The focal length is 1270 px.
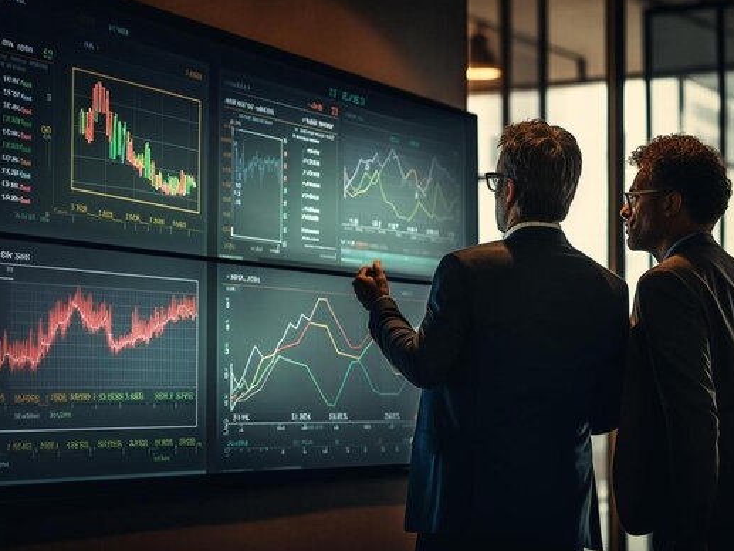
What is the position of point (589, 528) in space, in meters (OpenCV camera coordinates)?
(0.50, 0.56, 2.83)

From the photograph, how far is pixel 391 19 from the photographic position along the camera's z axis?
12.8 feet

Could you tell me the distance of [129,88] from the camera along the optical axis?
110 inches

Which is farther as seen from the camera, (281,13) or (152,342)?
(281,13)

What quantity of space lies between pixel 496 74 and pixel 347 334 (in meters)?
4.48

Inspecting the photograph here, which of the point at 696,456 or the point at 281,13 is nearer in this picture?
the point at 696,456

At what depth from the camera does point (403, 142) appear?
3.66 m

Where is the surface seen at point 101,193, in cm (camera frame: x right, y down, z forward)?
(-57, -17, 270)

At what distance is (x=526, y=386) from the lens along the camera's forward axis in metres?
2.67

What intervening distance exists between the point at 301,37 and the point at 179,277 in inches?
37.7

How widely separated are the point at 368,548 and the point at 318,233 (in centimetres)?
96

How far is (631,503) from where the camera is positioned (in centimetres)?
277

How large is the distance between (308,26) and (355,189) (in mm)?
494

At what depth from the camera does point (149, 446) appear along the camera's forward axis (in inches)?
110

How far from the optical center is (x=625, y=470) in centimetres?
275

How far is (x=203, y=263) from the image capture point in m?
2.96

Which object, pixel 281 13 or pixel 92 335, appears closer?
pixel 92 335

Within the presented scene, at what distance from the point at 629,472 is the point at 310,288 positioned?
0.99m

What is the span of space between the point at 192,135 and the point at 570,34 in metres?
6.01

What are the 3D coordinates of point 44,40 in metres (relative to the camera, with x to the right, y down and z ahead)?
(-0.66, -0.48, 2.61)

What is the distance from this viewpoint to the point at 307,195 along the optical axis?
3.30 meters
